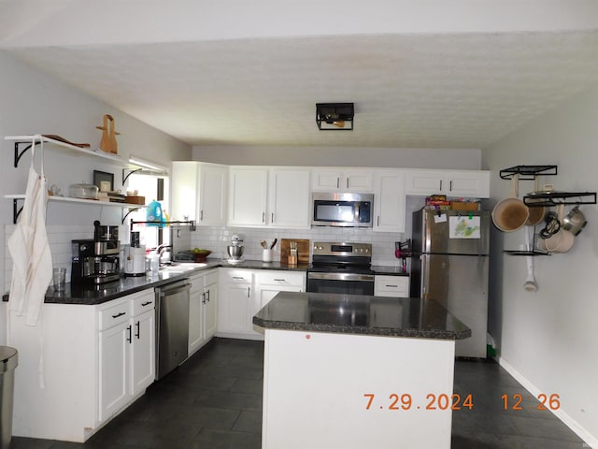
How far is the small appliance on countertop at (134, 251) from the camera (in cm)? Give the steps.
Opposite edges: (134, 231), (134, 276)
Physical size ≈ 39.0 cm
Size in the image = 276 - 231 = 45 px
Focal length ≈ 400 px
Distance from the camera = focal length · physical size / size in the image = 400 · 39.0 / 45 = 346.7 cm
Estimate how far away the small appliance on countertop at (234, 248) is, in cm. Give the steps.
Opposite edges: (234, 234), (234, 262)
Physical size ≈ 35.3 cm
Size in the image = 262 - 234 = 28 px
Distance from the camera = focal length · physical size / size in the image = 400 · 35.3 / 28 = 504.3 cm
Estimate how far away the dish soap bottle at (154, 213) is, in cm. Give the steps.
Opposite edges: (155, 199), (155, 226)
Physical size ≈ 28.0 cm
Size in the image = 226 - 199 = 27 px
Distance from the camera = focal length · physical size / size in the image = 400 · 28.0 / 27 = 414.8 cm
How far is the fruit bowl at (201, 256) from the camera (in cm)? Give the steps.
Opposite edges: (192, 252), (211, 252)
Physical size ≈ 23.7 cm
Size in the image = 211 - 192 = 19 px
Distance from the camera = focal length · physical size / size in the image = 400 · 23.7 / 19 = 498.9 cm
